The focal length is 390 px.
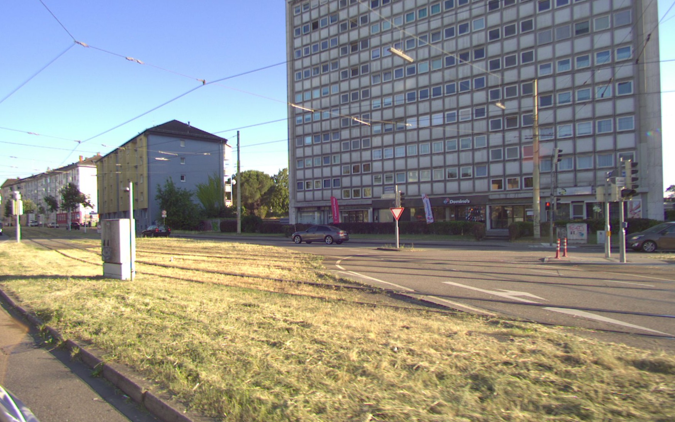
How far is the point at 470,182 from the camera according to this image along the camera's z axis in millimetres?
40326

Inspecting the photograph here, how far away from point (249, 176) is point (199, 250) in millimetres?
48865

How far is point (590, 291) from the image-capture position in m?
8.83

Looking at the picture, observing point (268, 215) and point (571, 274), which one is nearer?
point (571, 274)

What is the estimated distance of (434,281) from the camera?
10.2 m

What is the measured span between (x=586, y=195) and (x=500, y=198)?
22.7 feet

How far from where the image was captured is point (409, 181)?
43788 mm

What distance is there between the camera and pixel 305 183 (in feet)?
169

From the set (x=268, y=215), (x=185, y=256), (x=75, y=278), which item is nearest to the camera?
(x=75, y=278)

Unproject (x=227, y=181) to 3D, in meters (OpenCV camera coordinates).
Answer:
(-20.58, -5.44, 71.42)

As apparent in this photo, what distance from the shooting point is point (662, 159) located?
108 feet

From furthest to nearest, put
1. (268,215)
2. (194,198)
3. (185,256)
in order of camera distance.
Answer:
(268,215)
(194,198)
(185,256)

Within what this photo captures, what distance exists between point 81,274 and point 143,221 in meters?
54.2

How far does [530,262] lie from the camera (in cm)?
1478

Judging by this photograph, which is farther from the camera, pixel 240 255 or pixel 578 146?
pixel 578 146

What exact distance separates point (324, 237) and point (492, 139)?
2132 cm

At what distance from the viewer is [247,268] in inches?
549

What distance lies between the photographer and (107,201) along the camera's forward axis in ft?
253

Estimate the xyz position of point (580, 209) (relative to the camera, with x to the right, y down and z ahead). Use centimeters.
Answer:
(2221, -16, 3634)

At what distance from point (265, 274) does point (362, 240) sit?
73.7ft

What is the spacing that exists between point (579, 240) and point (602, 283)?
64.3 ft

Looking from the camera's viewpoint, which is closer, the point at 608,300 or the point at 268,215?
the point at 608,300

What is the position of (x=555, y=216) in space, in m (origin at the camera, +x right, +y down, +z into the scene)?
(20.35, 0.50, 36.89)
